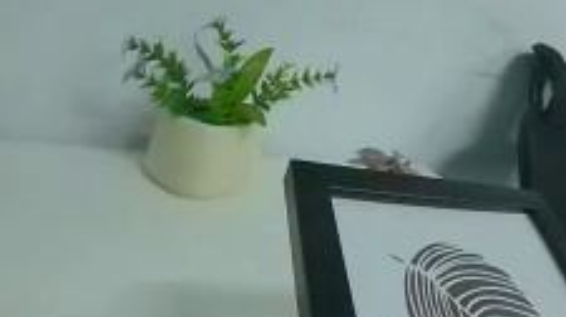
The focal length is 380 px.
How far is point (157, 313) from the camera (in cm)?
22.6
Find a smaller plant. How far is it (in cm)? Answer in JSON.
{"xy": [237, 89], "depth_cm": 39.6}
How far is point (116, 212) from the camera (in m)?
0.308
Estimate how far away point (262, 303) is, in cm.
27.0
